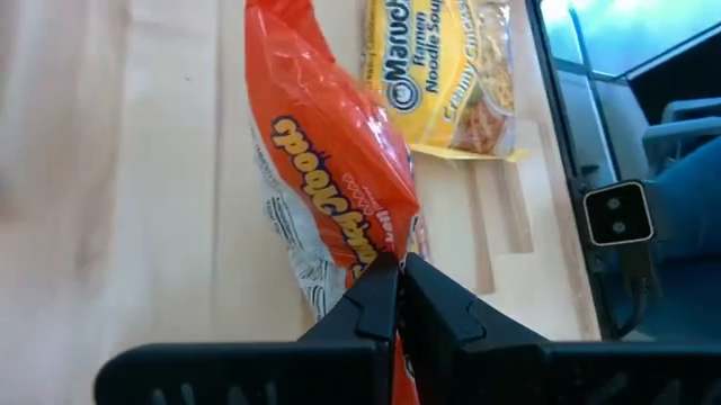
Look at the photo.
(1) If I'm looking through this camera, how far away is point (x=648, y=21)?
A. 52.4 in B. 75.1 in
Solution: B
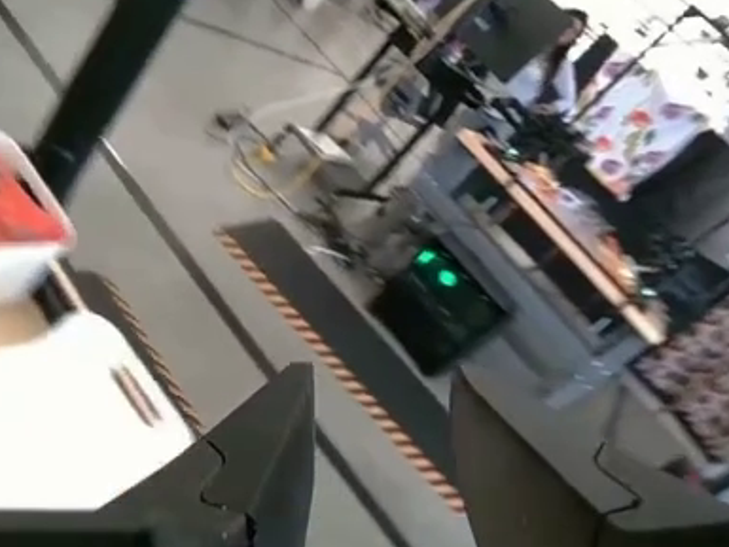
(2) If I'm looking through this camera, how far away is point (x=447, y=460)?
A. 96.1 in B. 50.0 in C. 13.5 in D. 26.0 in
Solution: A
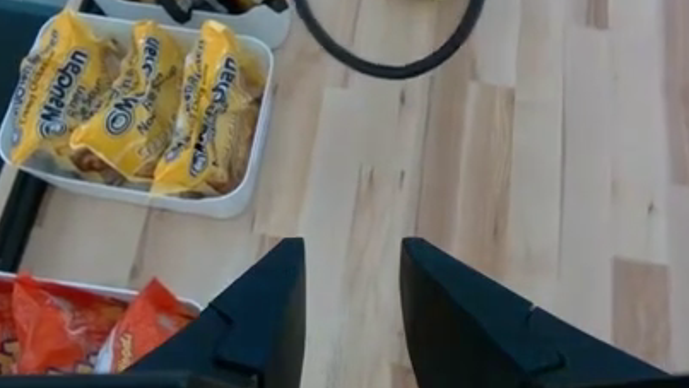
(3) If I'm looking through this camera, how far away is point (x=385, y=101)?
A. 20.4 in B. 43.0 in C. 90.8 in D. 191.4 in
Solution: A
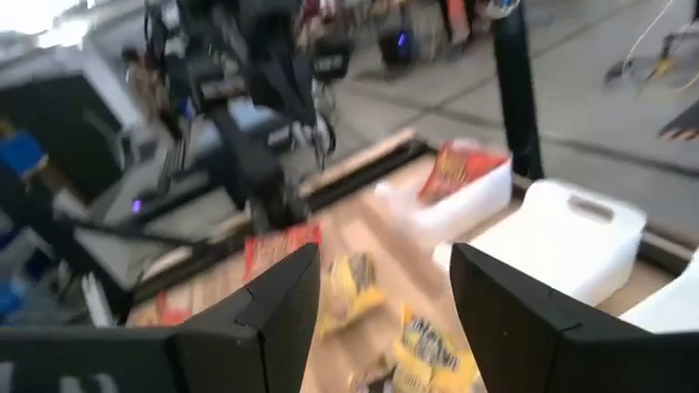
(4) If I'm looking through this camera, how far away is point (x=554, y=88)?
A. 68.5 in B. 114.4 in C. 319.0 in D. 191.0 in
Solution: B
